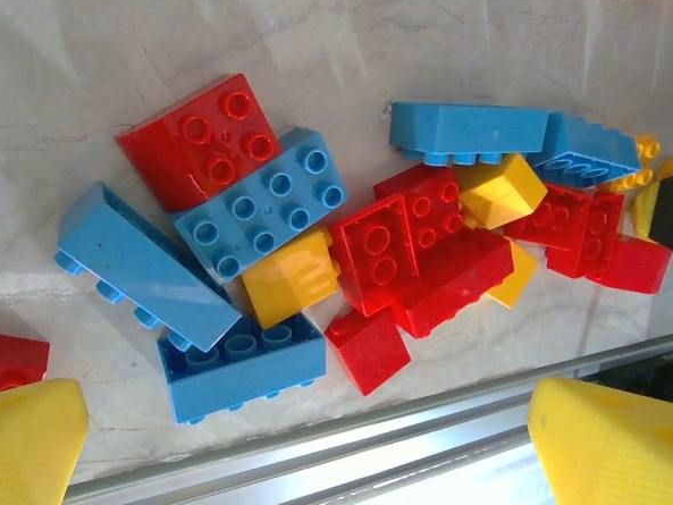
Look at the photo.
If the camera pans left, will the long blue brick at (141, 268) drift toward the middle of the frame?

yes

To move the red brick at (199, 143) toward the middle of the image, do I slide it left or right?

right

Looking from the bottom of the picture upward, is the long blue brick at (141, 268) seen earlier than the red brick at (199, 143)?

yes

